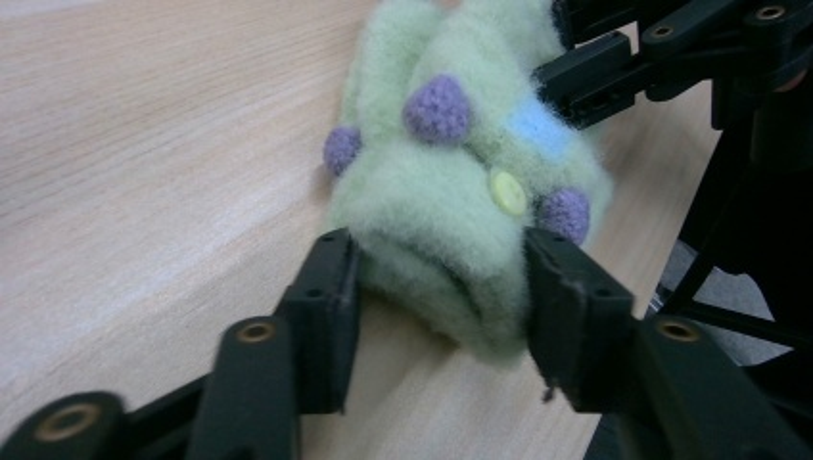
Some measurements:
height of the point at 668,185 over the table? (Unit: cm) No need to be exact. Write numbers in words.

Zero centimetres.

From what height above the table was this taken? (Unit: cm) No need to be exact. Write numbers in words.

Ten centimetres.

